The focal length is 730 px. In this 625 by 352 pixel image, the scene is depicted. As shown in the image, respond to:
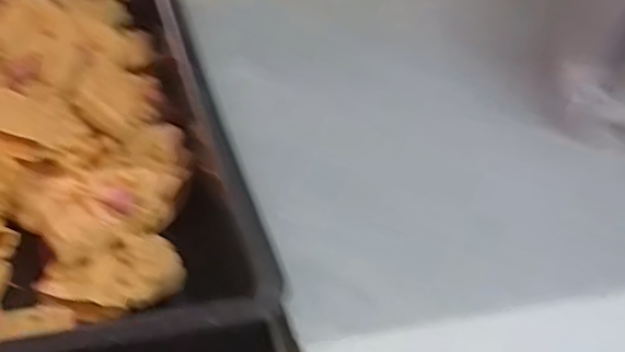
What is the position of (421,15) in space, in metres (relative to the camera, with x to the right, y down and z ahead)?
(0.090, -0.138, 0.712)

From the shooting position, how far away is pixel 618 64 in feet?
1.843

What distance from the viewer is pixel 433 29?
698 mm

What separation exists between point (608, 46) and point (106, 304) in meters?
0.379

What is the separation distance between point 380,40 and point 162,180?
24.2 cm

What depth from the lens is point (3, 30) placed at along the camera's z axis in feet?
2.077

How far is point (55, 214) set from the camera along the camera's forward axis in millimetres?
500

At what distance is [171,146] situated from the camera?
60.2cm

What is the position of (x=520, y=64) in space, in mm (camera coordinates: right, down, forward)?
(161, -87, 665)

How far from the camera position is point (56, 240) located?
0.499 m

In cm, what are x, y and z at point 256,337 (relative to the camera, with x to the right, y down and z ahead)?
(-3.7, 10.5, 47.5)

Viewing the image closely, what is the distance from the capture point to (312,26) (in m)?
0.691

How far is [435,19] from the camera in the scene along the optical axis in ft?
2.329

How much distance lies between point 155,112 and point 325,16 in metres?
0.180

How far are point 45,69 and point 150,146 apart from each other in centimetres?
12.4

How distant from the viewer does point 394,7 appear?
2.362 feet

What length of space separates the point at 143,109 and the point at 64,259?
0.173 metres
